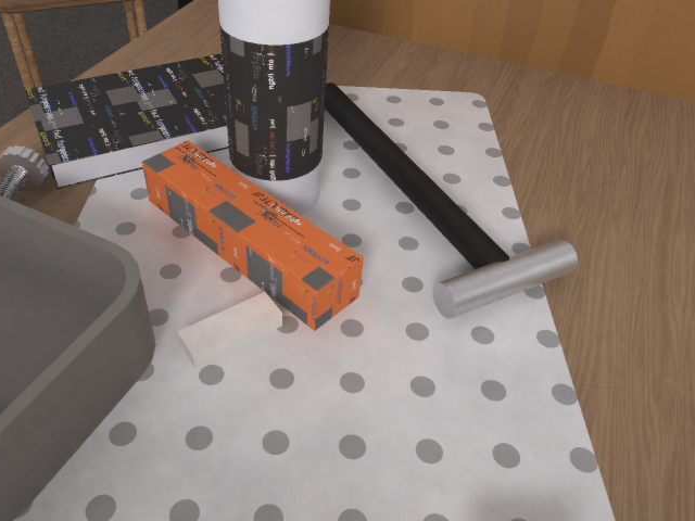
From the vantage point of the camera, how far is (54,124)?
542mm

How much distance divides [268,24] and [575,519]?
0.343m

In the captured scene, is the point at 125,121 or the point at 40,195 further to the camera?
the point at 125,121

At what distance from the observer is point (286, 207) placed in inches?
17.90

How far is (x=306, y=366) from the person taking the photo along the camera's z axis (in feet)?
1.327

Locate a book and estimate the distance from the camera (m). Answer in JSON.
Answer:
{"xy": [129, 117], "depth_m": 0.557}

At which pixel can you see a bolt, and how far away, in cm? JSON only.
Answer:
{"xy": [20, 172], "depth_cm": 49.2}

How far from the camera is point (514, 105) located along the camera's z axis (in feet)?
2.194

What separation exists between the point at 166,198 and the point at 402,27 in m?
0.418

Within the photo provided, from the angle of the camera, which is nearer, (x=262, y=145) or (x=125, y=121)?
(x=262, y=145)

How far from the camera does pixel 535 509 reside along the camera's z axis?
0.348m

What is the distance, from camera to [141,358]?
0.382m

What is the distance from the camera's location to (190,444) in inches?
14.08

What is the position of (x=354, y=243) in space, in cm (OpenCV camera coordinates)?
(0.5, -1.3, 49.3)

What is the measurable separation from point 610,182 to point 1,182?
523 millimetres

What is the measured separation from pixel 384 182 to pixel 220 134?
0.514 ft

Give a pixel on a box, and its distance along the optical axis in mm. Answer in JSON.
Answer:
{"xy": [255, 233], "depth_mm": 432}

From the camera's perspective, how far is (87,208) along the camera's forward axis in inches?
19.71

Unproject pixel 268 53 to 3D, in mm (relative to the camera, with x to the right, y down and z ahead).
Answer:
(-52, -137, 407)

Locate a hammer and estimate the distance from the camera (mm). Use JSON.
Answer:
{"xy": [453, 224], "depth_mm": 484}

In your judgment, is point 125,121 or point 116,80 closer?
point 125,121
